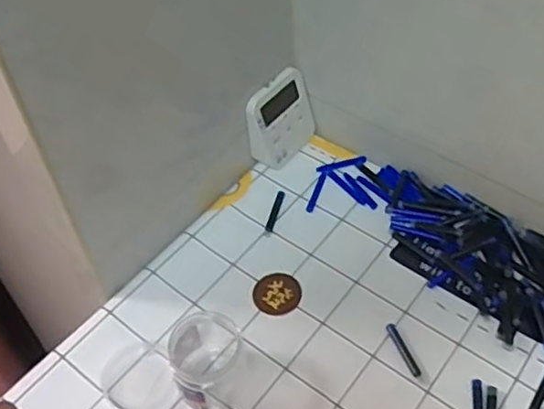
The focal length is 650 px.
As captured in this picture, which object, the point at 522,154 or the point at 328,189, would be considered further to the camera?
the point at 328,189

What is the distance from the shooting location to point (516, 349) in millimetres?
501

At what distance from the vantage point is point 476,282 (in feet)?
1.772

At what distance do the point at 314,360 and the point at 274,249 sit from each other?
0.366 feet

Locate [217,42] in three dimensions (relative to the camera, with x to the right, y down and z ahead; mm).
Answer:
(-48, -141, 561)

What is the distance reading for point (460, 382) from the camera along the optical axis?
1.598ft

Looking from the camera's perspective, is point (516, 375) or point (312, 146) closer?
point (516, 375)

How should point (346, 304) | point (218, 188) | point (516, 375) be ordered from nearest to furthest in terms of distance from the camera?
point (516, 375)
point (346, 304)
point (218, 188)

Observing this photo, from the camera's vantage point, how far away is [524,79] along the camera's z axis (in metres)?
0.507

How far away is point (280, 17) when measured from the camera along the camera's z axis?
589 millimetres

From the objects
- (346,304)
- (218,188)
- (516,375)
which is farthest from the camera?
(218,188)

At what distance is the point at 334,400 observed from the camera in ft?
1.591

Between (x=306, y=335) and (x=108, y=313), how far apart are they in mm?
162

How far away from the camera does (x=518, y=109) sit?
523mm

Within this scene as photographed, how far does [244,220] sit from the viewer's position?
0.599 metres

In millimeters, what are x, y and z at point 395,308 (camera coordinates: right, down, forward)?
(101, 85, 533)

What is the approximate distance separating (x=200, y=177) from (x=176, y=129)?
0.176ft

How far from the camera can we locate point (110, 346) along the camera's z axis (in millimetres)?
517

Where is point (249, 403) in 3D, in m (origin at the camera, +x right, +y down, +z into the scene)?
(-0.017, 0.146, 0.486)

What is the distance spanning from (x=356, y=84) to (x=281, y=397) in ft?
0.973

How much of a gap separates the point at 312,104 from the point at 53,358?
0.333m

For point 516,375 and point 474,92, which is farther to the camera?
point 474,92

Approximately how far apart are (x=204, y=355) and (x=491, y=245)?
259mm
